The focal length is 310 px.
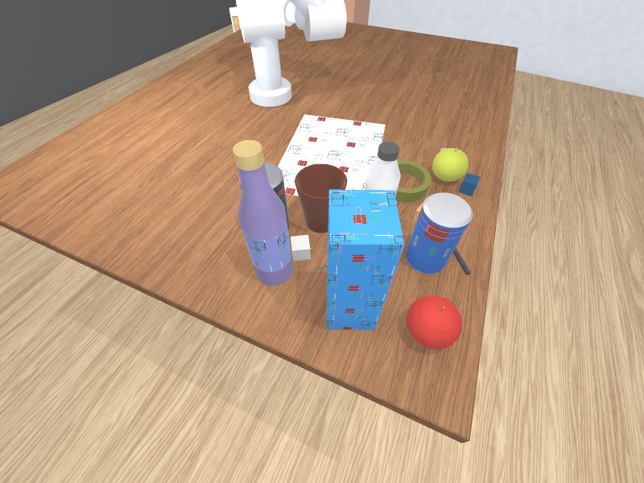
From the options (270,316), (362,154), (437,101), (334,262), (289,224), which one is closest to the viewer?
(334,262)

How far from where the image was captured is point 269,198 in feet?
1.178

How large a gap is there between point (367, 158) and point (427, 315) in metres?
0.405

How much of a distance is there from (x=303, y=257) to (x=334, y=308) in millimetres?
142

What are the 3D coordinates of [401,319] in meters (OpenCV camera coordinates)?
(0.116, 0.113, 0.446)

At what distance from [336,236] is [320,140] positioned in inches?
19.56

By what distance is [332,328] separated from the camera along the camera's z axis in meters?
0.431

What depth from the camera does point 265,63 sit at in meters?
0.750

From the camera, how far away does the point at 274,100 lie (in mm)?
799

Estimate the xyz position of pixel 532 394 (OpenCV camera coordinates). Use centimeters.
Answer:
(81.3, 58.9, 117.9)

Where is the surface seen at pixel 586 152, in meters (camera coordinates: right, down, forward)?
(1.841, -0.619, 2.127)

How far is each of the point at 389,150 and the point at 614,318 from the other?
5.271 ft

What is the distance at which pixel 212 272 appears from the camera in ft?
1.626

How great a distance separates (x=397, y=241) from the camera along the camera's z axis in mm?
280

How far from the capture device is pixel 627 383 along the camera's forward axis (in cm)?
120.2

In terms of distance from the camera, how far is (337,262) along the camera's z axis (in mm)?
301

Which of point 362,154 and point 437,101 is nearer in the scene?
point 362,154

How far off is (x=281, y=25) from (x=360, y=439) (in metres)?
1.279

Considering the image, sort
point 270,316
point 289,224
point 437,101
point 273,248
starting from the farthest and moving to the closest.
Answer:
1. point 437,101
2. point 289,224
3. point 270,316
4. point 273,248

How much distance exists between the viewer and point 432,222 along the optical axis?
0.408m

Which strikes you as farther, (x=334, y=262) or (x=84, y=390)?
(x=84, y=390)

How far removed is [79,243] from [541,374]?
5.136ft

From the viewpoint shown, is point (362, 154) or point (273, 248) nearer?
point (273, 248)
